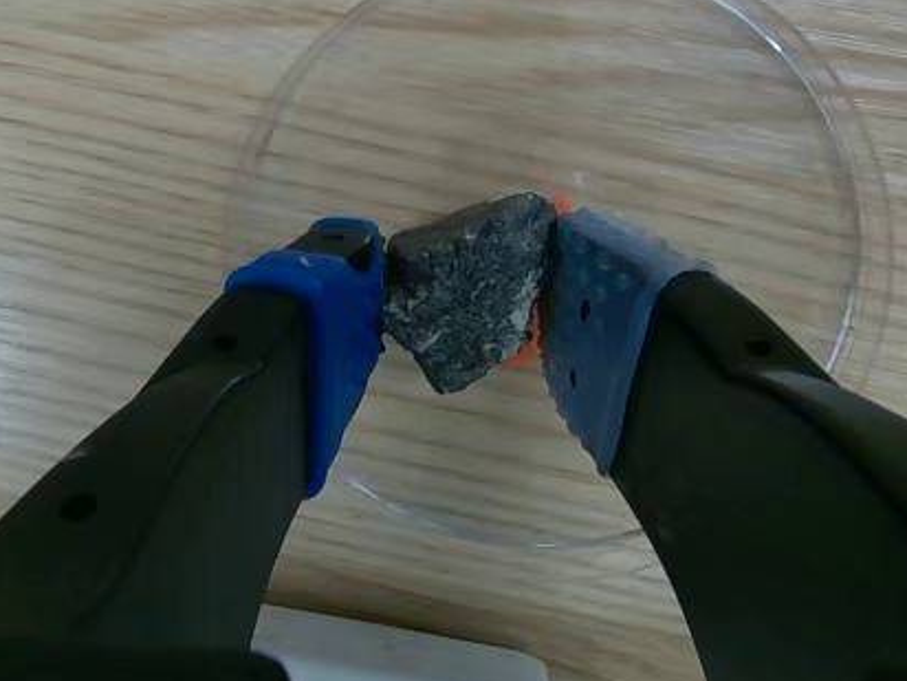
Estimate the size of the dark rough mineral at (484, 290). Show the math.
Actual size ≈ 2.7 cm
Opposite edges: (385, 327), (546, 268)
Apparent size = √((546 - 385)² + (327 - 268)²) = 171 px
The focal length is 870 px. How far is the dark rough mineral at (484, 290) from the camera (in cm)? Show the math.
Distance from the camera = focal length × actual size / apparent size = 870 × 2.7 / 171 = 13.7 cm
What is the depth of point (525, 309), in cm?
13.4
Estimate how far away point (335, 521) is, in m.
0.14
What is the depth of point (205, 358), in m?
0.10
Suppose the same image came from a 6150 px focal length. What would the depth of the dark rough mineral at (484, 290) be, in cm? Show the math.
Distance from the camera = focal length × actual size / apparent size = 6150 × 2.7 / 171 = 97.1 cm
